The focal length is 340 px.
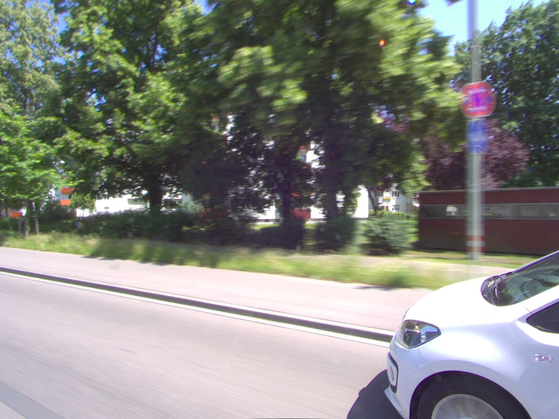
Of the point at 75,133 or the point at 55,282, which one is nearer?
the point at 55,282

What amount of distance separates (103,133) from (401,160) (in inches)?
617

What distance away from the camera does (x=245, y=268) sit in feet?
27.9

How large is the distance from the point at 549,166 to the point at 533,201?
27.1 m

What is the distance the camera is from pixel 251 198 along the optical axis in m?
15.1

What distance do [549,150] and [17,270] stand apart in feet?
152

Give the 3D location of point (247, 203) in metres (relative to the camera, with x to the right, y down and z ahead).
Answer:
(-1.34, -0.26, 14.42)

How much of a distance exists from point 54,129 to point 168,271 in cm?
1523

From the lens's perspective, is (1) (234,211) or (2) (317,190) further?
(2) (317,190)

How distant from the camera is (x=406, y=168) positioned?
1640cm

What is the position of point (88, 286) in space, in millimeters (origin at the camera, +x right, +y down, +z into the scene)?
(-4202, 1634, 7603)

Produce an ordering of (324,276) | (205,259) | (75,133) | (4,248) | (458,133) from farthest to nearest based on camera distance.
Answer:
1. (75,133)
2. (4,248)
3. (458,133)
4. (205,259)
5. (324,276)

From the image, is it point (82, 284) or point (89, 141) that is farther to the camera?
point (89, 141)

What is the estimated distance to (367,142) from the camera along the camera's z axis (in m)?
14.6

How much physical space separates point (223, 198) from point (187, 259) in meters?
4.74

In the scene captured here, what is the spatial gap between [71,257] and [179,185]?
12262 millimetres

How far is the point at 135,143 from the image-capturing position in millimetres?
17659

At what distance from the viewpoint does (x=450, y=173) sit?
68.9 ft

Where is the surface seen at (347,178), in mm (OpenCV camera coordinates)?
(2512, -1085, 12595)

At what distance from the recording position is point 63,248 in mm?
13102

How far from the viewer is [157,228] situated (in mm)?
16319

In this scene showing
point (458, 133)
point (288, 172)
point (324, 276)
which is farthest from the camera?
point (288, 172)

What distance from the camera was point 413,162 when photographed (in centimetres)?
1617
